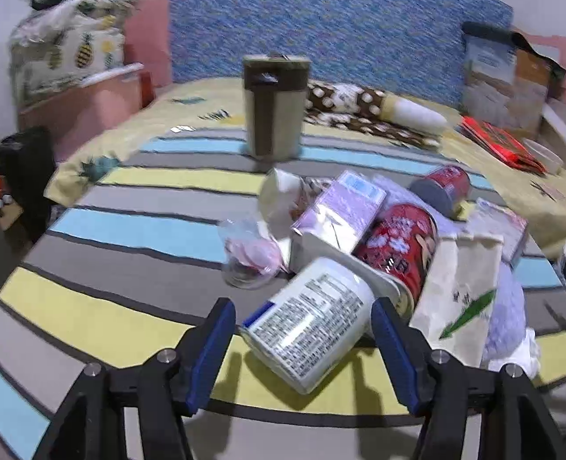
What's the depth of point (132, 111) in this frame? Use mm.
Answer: Roughly 949 mm.
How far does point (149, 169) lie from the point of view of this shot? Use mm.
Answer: Close to 324 mm.
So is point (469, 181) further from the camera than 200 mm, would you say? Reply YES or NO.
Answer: YES
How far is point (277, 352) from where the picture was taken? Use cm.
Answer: Roughly 10.3 cm.
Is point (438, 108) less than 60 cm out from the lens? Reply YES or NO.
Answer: NO
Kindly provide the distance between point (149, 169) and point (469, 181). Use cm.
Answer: 39.7 cm
